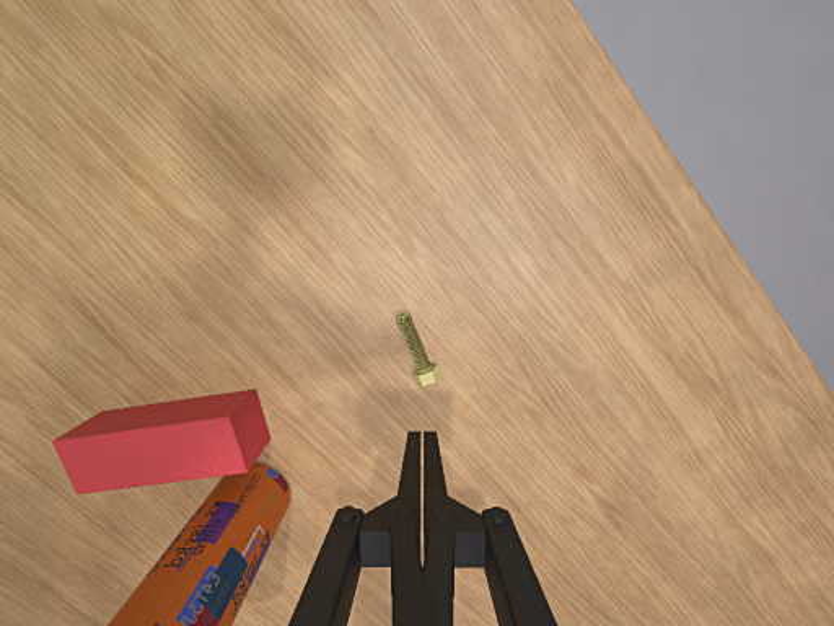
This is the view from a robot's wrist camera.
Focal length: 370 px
- Before grasping the can near 212,555, what lateral and vertical alignment move is needed, in inches?
- 4.5 in to the left, then 3.5 in down
- Tell me if the block near 165,442 is further right than the fingers. (yes/no)
- no
- Tell me the distance between the camera and the point at 197,62. Give it in inches.
- 8.3 in
- if the hand moves 6 in straight ahead, does it still fall short of the point at 298,61
(yes/no)
- no
- Give me the in-plane correction for aiming the gripper at the point at 197,62. Give it in inches.
- 5.0 in to the left, then 6.9 in up
- Is the bolt near 419,352 inside 7.9 in of the manipulator's finger tips? (yes/no)
- yes
